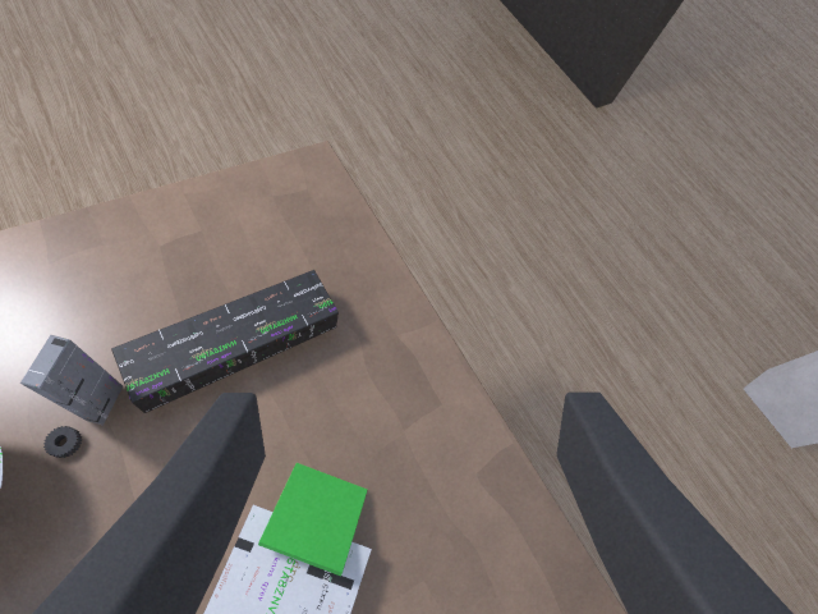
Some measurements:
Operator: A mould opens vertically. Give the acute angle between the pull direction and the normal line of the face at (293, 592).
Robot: approx. 0°
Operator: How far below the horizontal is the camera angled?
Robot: approx. 61°
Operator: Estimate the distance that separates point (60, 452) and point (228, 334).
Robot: approx. 16.7 cm
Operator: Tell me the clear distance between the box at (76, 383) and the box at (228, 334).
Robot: approx. 0.8 cm
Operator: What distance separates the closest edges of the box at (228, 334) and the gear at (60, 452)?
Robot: approx. 5.2 cm
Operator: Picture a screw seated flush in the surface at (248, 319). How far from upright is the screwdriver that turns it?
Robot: approx. 0°
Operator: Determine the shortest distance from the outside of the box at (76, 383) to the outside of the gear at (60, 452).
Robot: approx. 1.0 cm
